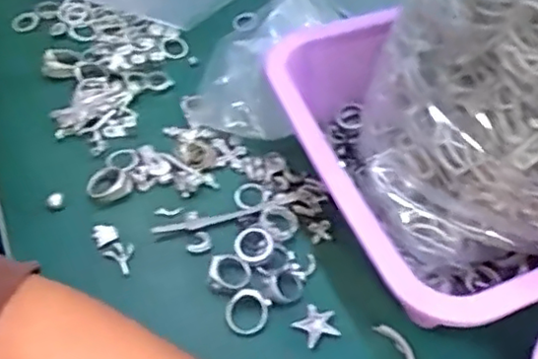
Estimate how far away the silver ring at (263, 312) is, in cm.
36.8
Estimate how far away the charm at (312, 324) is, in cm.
36.6
